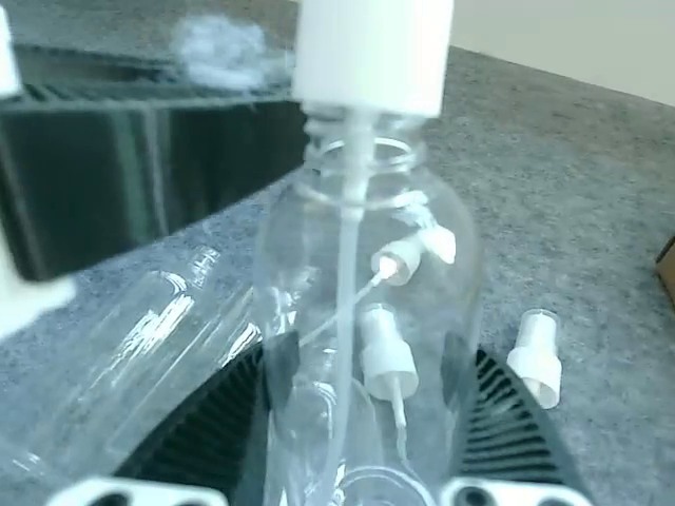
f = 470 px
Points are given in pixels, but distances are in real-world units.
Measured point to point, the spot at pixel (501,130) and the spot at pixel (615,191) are 3.5 inches apart.
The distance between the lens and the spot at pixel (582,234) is 10.9 inches.
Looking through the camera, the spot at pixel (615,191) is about 11.9 inches away.
